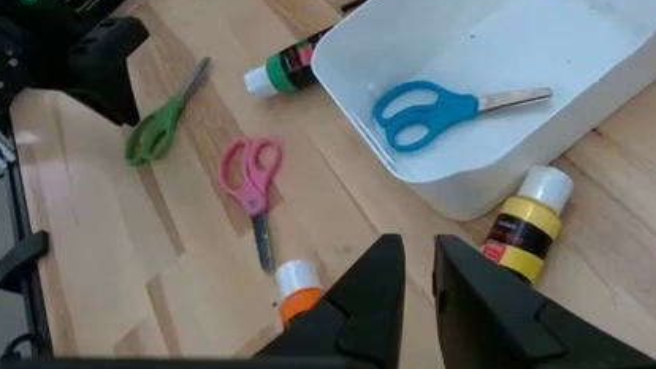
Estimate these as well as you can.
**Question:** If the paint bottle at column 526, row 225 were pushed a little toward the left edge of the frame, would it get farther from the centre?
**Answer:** no

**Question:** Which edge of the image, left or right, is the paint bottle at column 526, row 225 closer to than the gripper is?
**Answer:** right

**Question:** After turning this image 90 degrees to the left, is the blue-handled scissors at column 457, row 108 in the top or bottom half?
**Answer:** top

